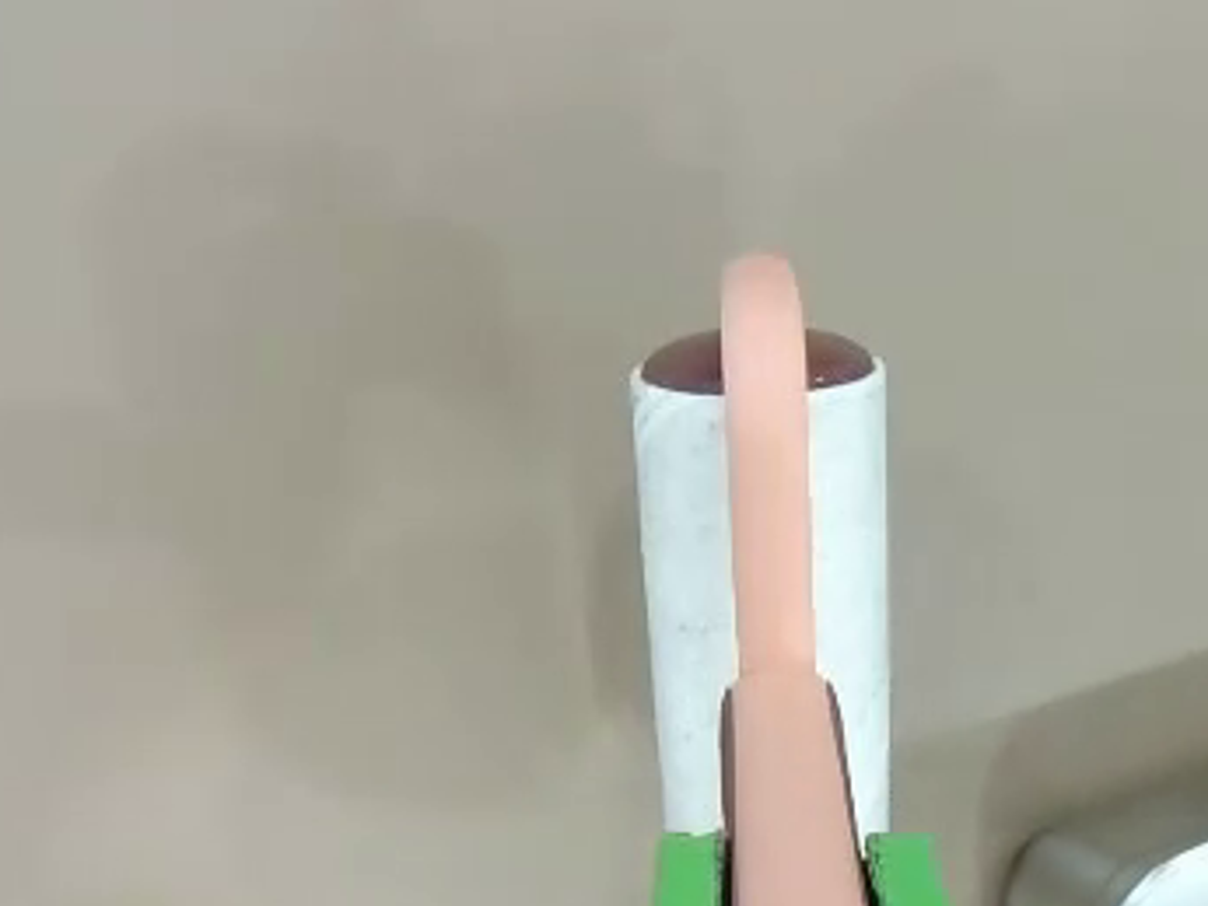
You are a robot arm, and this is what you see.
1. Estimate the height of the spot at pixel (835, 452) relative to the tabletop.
10.3 centimeters
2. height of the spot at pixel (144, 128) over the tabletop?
0.0 centimeters
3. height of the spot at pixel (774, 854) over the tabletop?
15.4 centimeters
